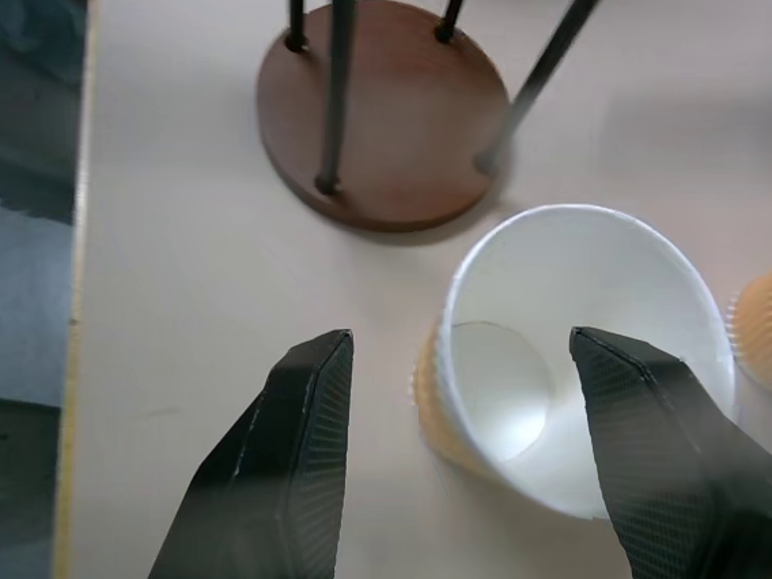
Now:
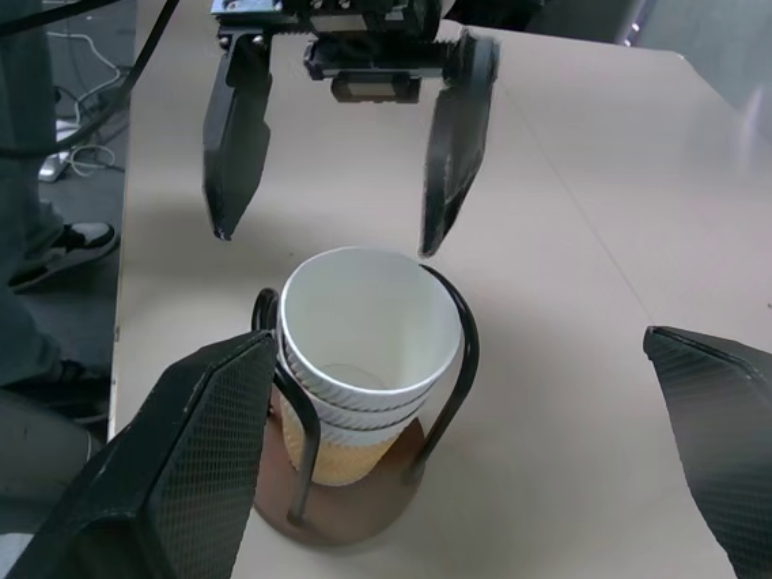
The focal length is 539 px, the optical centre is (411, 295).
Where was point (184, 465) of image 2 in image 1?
on the gripper
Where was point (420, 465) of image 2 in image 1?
[496, 148]
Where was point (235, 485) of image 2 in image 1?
on the gripper
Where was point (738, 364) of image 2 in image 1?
on the gripper
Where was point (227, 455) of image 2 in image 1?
on the gripper
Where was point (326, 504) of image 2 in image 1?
[366, 170]
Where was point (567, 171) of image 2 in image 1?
out of view
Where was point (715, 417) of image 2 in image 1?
on the gripper
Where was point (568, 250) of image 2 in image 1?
out of view
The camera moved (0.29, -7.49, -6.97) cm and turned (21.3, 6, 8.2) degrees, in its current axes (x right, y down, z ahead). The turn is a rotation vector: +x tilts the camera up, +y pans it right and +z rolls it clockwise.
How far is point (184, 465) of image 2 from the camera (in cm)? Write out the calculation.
Same point in image 1: it moves with the camera, so can't triangulate
Depth ~ 6.4 cm
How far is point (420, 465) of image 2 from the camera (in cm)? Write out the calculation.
Same point in image 1: (496, 148)
Lens distortion: small
Without the rotation = (496, 148) rotated by (-21.3, -6, -8.2) degrees = (430, 346)
Disparity in y = 346 - 465 = -119 px
Pixels from centre = 346 - 295 = 51 px
Depth = (focal length * move down - pixels from centre * move ahead) / disparity = (539 * (-7.49) - 51 * (-6.97)) / (-119) = (-4037.11 - (-355.47)) / (-119) = -3681.64 / (-119) = 30.9 cm
